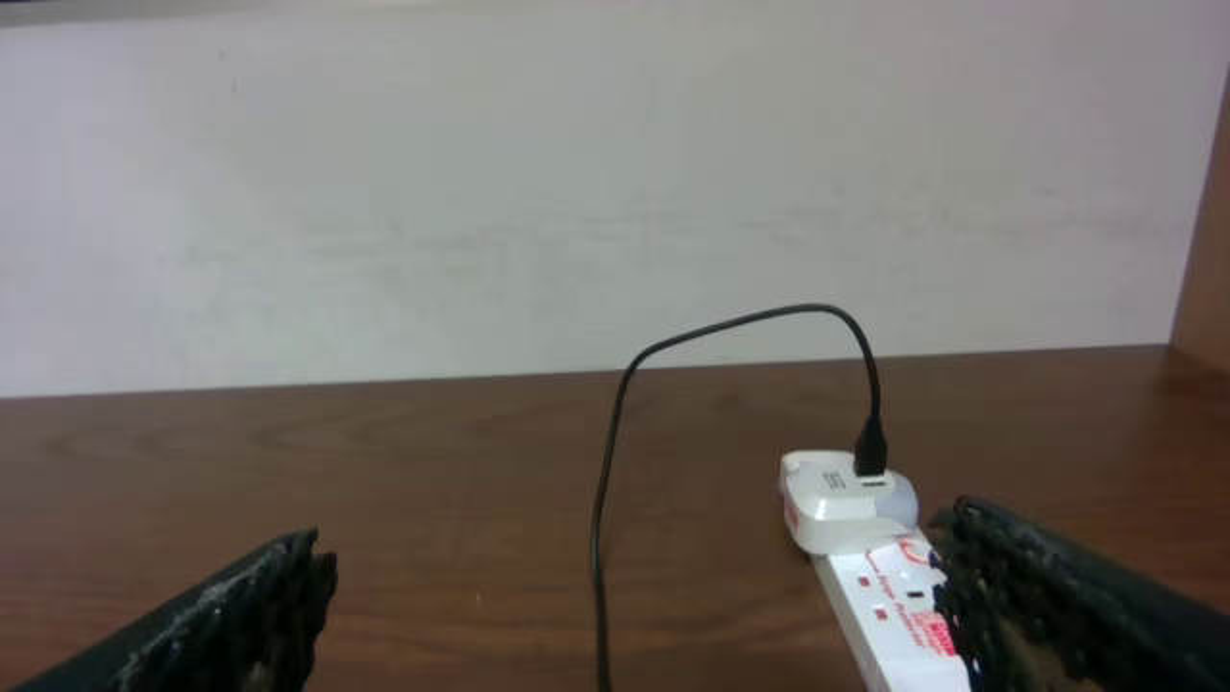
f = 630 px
If only the left half of the picture were blacked out, would the black plug be mostly blacked out too? -> no
Would the white adapter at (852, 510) survive a crop that discards the left half of the image? -> yes
